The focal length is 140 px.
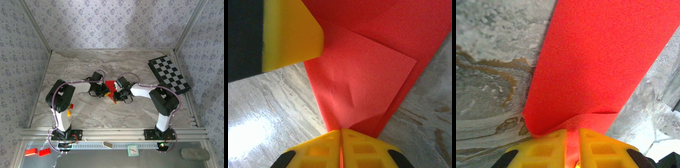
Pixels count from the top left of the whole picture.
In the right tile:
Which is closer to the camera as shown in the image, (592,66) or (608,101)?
(592,66)

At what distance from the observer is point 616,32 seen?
7.0 cm

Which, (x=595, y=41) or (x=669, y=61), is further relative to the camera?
(x=669, y=61)

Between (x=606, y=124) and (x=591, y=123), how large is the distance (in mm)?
27

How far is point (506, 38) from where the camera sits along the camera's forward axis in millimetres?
43

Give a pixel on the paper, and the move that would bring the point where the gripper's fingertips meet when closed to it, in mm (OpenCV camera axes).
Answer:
(596, 63), offset (13, -46, -19)

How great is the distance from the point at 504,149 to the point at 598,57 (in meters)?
0.067

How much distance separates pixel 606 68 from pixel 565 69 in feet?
0.096

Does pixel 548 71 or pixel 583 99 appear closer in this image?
pixel 548 71

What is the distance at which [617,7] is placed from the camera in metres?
0.062

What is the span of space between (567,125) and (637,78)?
6.8cm

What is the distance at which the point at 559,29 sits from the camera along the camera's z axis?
51mm

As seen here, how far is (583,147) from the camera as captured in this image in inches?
2.55

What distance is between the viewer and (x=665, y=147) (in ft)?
1.900

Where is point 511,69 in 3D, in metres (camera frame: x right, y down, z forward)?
(-0.021, -0.005, 0.050)

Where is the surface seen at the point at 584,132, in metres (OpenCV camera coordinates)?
(0.009, 0.029, 0.081)

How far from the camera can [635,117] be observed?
0.192 m

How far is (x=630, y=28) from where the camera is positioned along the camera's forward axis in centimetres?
7.4
